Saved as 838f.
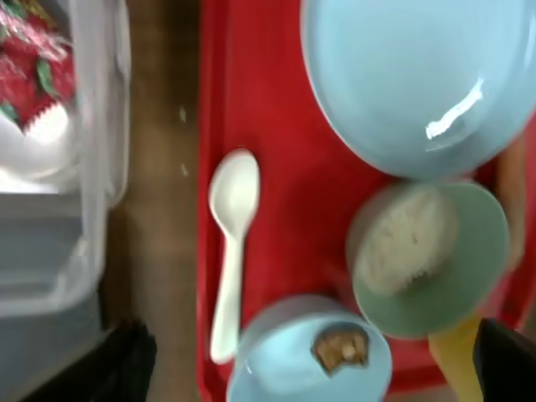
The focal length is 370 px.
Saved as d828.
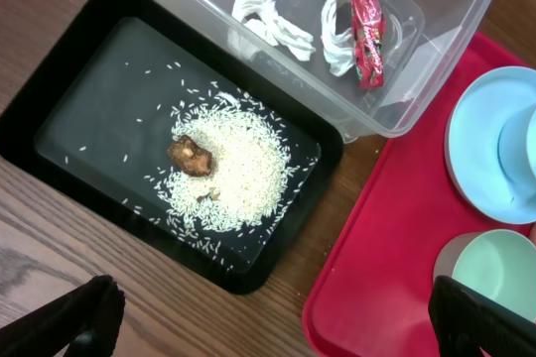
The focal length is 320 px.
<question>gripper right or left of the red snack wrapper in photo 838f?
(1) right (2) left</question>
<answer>(1)</answer>
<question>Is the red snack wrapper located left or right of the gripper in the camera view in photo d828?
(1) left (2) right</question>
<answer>(2)</answer>
